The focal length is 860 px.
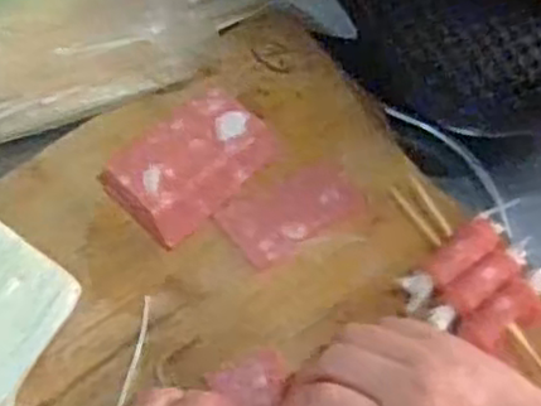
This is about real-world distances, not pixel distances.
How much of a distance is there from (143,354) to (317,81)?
19.6 centimetres

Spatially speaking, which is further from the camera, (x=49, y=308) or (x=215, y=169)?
(x=215, y=169)

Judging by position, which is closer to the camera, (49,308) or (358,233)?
(49,308)

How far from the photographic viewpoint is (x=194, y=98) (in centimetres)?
47.2

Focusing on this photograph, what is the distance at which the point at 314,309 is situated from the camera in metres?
0.464

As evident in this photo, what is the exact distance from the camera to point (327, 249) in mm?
475

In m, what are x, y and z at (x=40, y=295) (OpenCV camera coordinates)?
(-0.111, 0.045, 0.410)

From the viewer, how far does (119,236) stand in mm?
469

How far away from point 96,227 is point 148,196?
0.043 metres

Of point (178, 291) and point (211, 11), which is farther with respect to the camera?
point (211, 11)

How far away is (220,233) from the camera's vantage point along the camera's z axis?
0.466 metres

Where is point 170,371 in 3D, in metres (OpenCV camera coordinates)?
(-0.051, 0.086, 0.441)

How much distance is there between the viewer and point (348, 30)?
1.742ft

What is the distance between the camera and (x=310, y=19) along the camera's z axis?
533 millimetres

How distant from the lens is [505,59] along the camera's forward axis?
53.7 cm

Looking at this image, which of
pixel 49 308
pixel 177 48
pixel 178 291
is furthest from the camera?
pixel 177 48

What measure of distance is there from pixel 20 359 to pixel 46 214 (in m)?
0.101

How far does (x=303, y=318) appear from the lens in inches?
18.16

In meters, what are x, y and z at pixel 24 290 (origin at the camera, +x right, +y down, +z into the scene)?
(-0.119, 0.042, 0.410)

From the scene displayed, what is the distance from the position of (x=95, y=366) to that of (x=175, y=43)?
19.3 centimetres

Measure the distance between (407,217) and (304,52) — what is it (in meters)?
0.121

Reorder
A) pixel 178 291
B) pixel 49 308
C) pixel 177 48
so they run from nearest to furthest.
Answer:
1. pixel 49 308
2. pixel 178 291
3. pixel 177 48

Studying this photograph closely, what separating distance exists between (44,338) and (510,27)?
33.3 cm
